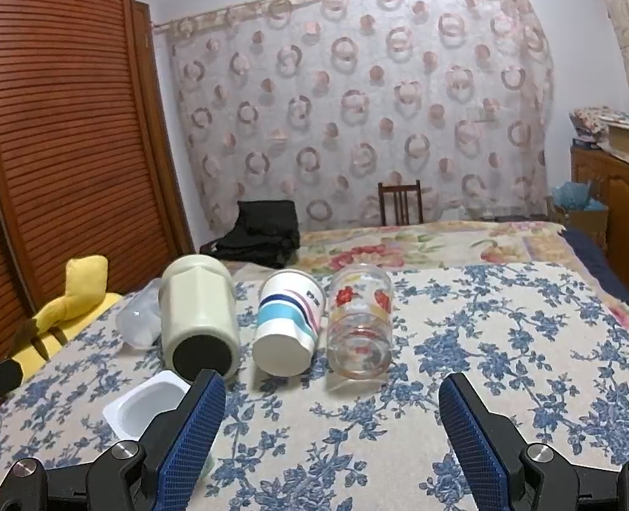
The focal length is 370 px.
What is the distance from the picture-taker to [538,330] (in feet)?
0.989

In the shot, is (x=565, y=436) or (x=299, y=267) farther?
(x=299, y=267)

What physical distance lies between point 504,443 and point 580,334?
0.957 feet

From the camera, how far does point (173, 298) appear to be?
0.336 meters

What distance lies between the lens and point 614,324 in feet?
0.893

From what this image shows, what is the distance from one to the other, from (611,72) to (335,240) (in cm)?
195.5

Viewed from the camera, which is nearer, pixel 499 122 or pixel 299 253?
pixel 299 253

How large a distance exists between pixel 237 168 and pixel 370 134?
0.838 metres

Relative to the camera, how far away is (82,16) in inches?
35.12

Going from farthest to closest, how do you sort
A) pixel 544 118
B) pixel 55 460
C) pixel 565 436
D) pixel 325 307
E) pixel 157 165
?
pixel 544 118
pixel 157 165
pixel 325 307
pixel 55 460
pixel 565 436

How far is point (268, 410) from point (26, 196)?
92.1 cm

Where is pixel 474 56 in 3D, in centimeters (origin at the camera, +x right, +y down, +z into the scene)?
(86.2, -111.7, 171.7)

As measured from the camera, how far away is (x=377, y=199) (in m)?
2.150

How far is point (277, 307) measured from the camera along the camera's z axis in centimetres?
32.1

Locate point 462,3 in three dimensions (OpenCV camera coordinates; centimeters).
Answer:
(79.5, -142.4, 161.7)

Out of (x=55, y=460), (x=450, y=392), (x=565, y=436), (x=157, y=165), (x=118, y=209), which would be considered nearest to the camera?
(x=450, y=392)

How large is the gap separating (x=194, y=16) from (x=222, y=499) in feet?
8.307

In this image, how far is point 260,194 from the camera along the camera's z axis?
2.283 m

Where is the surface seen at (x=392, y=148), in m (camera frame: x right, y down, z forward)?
(0.437, -0.612, 2.035)

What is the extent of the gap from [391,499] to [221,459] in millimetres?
124

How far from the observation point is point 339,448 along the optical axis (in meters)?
0.232

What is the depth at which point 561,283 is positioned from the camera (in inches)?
14.57

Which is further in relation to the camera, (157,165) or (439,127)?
(439,127)
